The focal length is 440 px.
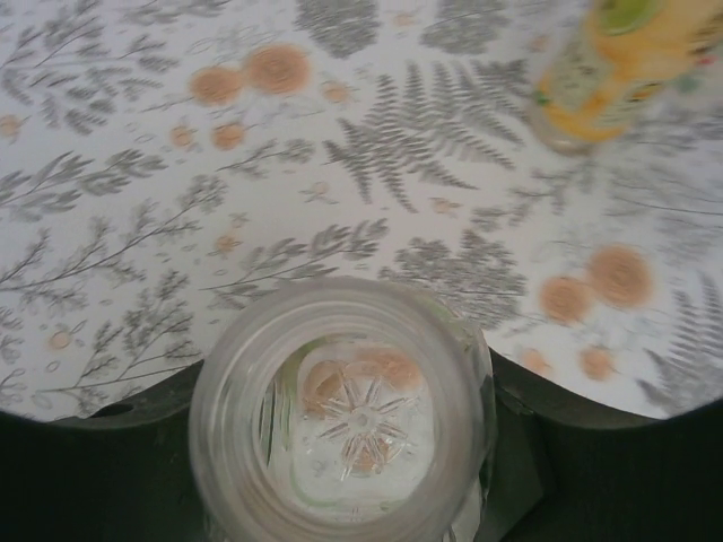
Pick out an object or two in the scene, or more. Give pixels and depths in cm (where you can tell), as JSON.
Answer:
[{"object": "green bottle", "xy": [347, 414]}, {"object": "yellow bottle", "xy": [615, 69], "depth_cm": 22.0}]

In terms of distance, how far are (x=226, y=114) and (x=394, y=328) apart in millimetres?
227

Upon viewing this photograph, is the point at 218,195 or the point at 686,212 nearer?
the point at 218,195

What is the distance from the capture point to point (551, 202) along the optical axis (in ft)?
0.908

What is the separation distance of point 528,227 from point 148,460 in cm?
25.3

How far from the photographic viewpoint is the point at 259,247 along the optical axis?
0.824 feet

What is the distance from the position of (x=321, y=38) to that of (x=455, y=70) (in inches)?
3.68

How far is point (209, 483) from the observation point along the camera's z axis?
8.1 centimetres

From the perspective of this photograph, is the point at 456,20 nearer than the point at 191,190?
No

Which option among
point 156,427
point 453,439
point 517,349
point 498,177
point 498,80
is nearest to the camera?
point 156,427

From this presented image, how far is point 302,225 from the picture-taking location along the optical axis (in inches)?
10.14

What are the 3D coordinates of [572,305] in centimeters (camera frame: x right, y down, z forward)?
(12.6, 2.0, 25.8)

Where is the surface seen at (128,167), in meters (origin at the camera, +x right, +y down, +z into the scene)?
(-0.134, -0.061, 0.258)

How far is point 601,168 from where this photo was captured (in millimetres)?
287

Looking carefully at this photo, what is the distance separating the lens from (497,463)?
82 millimetres

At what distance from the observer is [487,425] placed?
0.086 meters

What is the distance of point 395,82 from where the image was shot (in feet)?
0.957

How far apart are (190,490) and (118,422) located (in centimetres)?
1.7
